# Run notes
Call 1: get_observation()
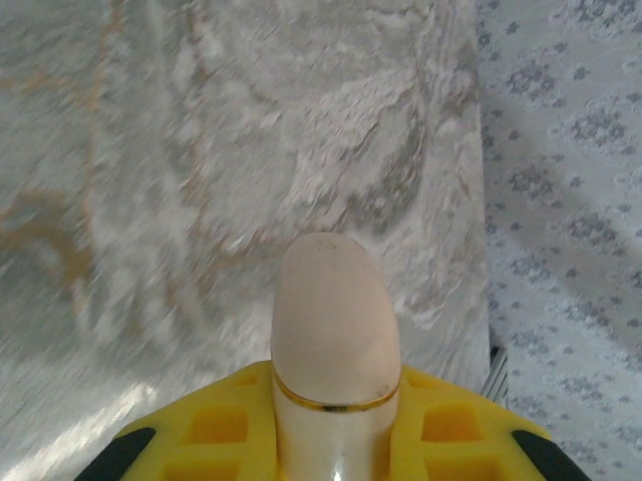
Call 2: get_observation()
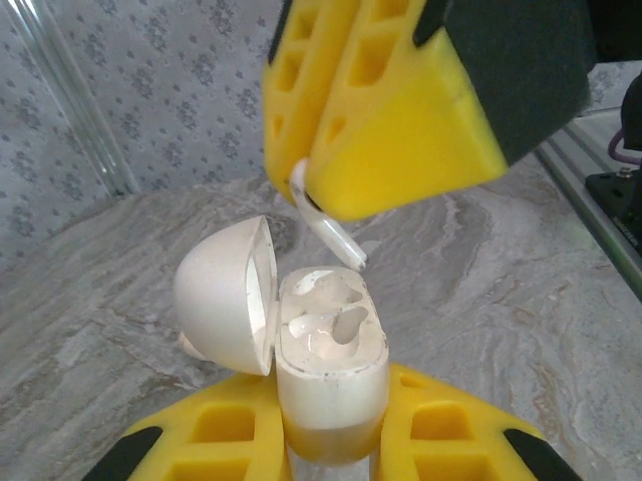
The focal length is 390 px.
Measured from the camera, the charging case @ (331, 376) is 57 mm away.
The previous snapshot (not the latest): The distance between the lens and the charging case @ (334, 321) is 63 mm.
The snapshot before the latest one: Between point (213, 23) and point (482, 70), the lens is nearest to point (213, 23).
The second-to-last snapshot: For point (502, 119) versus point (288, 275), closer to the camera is point (288, 275).
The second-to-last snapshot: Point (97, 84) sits 126 mm from the camera.
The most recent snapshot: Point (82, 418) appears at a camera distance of 292 mm.
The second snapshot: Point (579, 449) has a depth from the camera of 207 mm.
